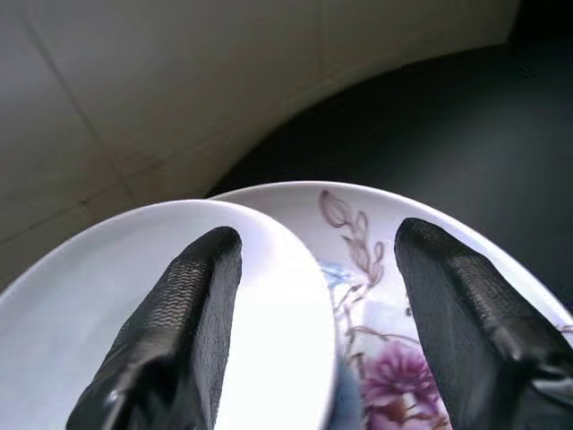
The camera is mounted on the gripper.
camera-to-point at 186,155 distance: 11.2 inches.
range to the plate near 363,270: 6.5 inches.
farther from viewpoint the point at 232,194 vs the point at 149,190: The point at 149,190.
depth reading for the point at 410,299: 3.8 inches.
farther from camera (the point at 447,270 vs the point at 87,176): The point at 87,176.
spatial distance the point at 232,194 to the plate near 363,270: 2.9 inches.
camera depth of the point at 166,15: 8.8 inches.
